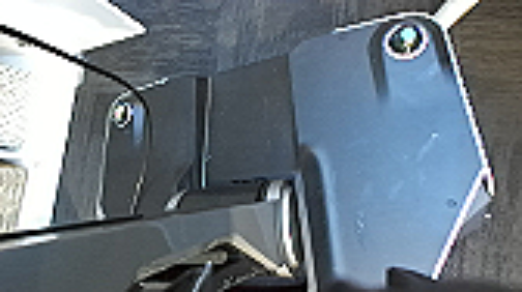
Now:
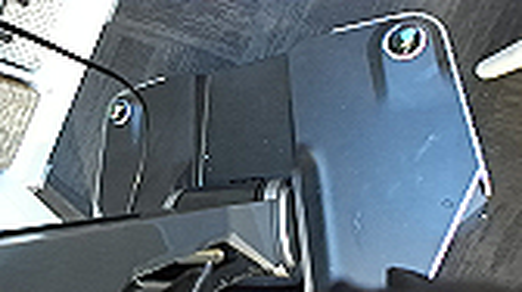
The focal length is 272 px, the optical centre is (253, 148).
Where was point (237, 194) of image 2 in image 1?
[240, 194]
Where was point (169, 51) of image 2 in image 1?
hidden
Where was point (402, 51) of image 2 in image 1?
moved
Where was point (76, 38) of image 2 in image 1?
[53, 106]
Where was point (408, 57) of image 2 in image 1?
moved
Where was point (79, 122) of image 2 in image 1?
[73, 186]
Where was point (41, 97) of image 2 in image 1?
[31, 171]
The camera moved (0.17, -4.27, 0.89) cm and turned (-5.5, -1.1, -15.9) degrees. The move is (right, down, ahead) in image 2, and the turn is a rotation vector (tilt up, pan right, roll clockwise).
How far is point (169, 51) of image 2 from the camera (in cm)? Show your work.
In image 1: hidden, so can't triangulate
Depth by eye ≈ 89.9 cm
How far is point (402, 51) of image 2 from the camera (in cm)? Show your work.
In image 1: it moved, so can't triangulate
Depth by eye ≈ 39.5 cm
